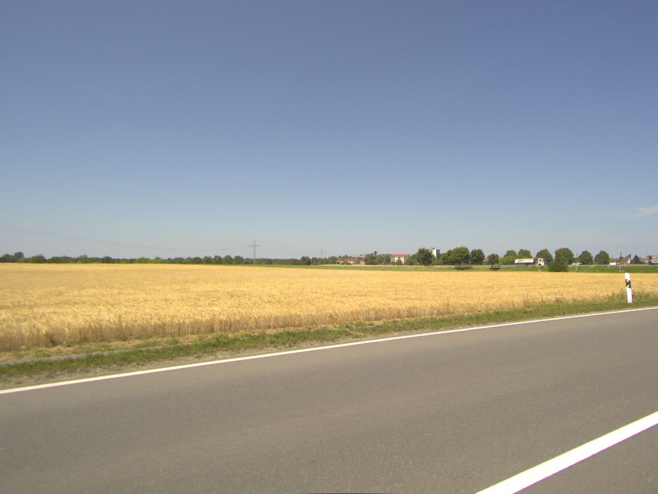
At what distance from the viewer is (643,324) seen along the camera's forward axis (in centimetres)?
809

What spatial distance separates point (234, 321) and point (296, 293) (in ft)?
23.0

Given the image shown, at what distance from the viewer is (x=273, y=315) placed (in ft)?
47.9

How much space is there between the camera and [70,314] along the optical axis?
39.3 feet

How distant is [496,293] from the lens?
20.7 meters

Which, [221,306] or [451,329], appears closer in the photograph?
[451,329]

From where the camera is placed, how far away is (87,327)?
1163 centimetres

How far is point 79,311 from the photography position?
12.5 meters

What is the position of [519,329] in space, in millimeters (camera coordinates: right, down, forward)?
(3589, 1501, 7429)

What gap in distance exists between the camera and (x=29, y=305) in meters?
14.9

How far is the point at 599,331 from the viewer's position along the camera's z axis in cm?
731

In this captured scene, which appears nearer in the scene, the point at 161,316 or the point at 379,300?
the point at 161,316

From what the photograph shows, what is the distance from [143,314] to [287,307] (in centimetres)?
462

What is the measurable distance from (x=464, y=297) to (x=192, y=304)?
40.0ft

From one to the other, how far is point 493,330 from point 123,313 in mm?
10432

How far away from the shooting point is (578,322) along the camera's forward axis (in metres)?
8.42

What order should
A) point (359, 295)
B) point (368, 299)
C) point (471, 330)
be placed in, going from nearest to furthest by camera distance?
1. point (471, 330)
2. point (368, 299)
3. point (359, 295)

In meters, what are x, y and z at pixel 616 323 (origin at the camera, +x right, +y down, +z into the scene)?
(6.09, 1.55, 8.24)

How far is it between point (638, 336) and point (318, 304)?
34.7ft

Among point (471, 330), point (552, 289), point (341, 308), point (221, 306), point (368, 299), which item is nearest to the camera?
point (471, 330)

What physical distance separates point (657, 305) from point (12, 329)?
17.6 meters

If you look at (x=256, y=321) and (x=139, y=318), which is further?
(x=256, y=321)

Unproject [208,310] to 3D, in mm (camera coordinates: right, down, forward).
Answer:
(-3953, 2029, 13622)
